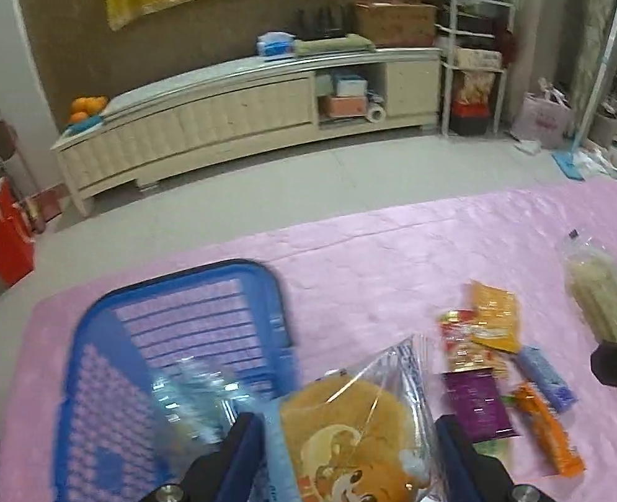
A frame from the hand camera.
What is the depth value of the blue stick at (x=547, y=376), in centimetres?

About 29.7 centimetres from the camera.

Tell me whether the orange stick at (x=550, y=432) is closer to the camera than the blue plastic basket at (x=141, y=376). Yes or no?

yes

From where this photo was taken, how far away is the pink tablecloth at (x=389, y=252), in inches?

Approximately 18.8 inches.

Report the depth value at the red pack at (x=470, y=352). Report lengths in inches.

About 13.5 inches.

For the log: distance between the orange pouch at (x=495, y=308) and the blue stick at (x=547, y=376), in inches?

Somewhere around 4.0 inches.

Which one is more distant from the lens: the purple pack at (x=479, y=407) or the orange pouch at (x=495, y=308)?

I think the orange pouch.

